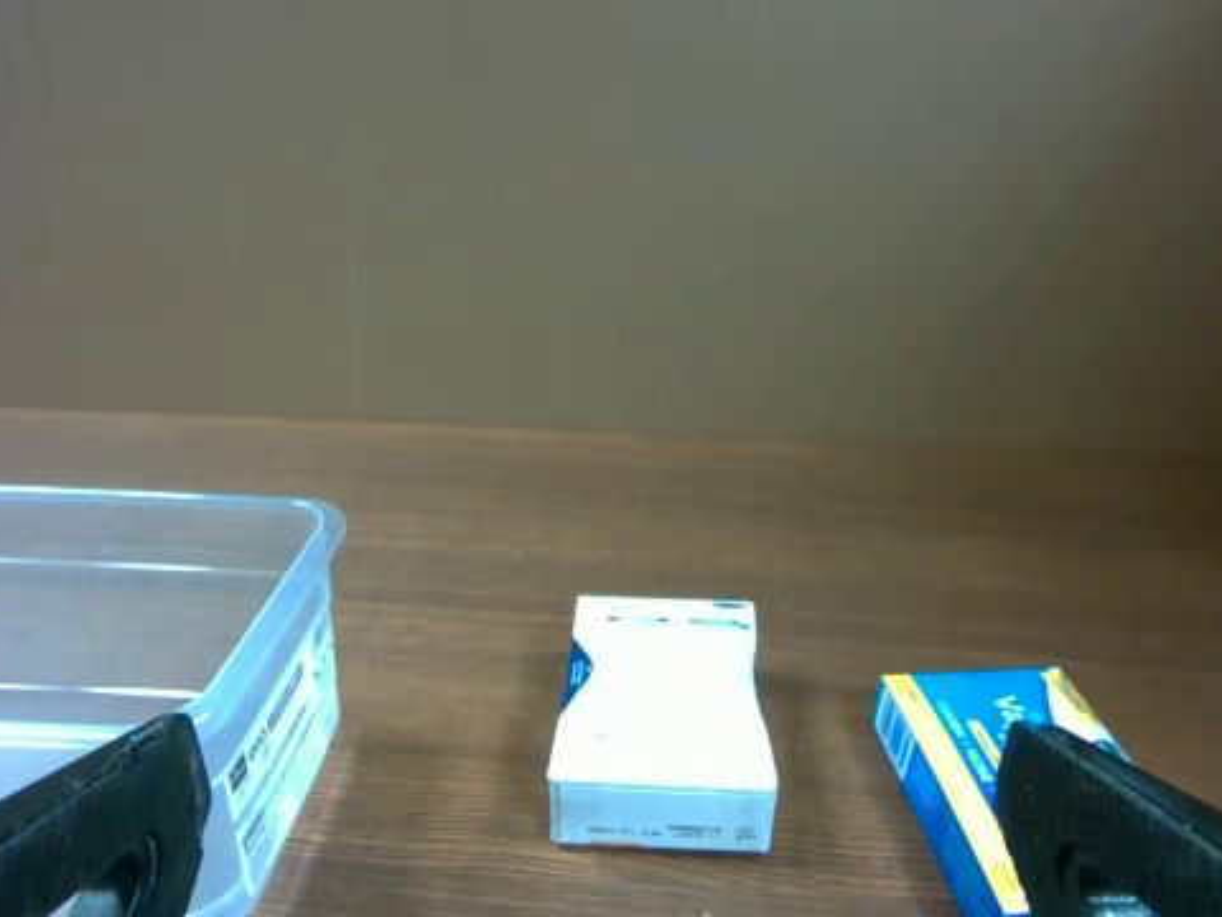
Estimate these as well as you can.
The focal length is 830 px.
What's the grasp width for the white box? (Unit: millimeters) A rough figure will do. ~76 mm
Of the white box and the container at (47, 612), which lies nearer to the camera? the white box
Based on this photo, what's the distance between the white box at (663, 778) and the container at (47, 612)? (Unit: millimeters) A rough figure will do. ~271 mm
